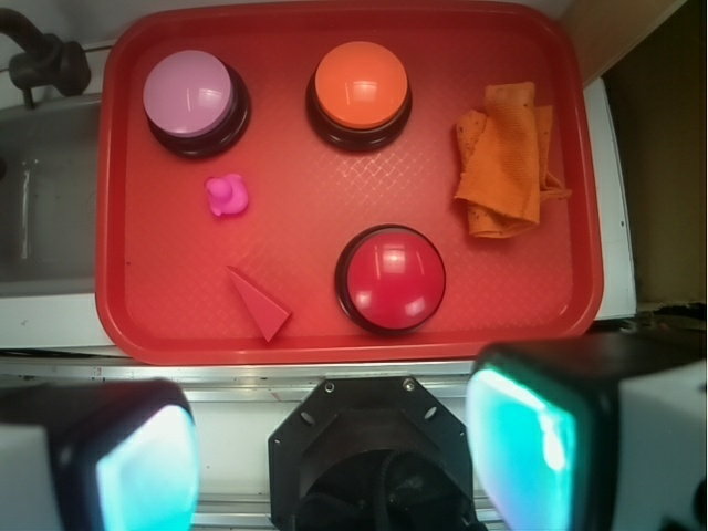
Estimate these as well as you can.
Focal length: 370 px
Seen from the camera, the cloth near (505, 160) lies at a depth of 27 centimetres.
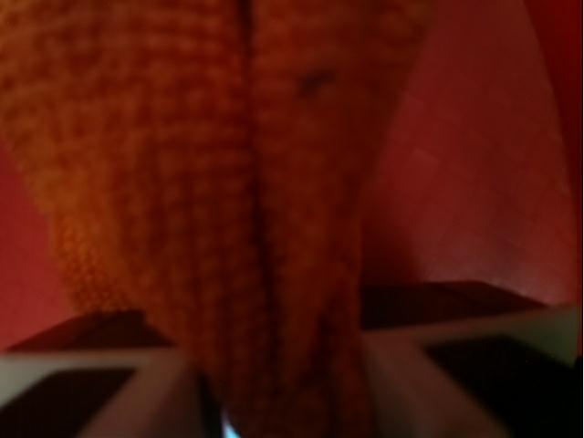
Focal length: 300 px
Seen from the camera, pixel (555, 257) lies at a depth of 6 centimetres.
